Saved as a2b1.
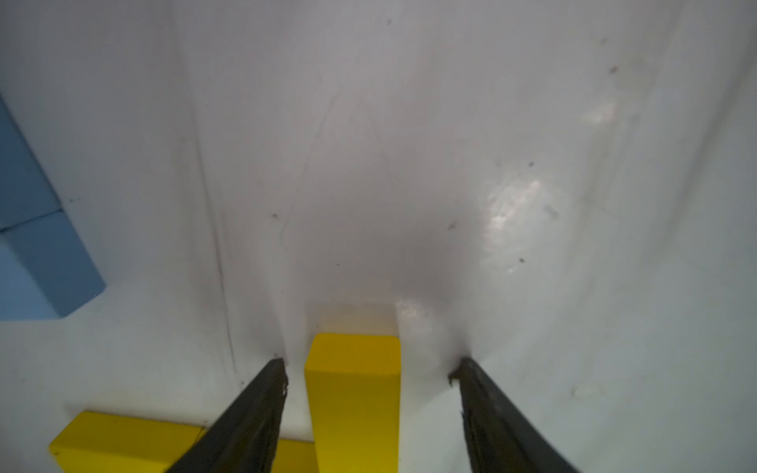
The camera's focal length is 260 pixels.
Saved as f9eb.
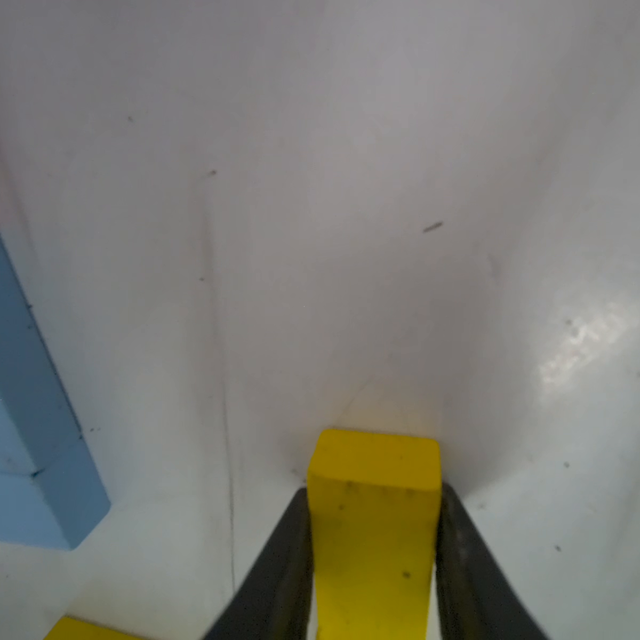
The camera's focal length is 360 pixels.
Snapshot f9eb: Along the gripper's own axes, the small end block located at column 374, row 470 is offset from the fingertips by 0.0 in right, 0.7 in up and 0.2 in back.
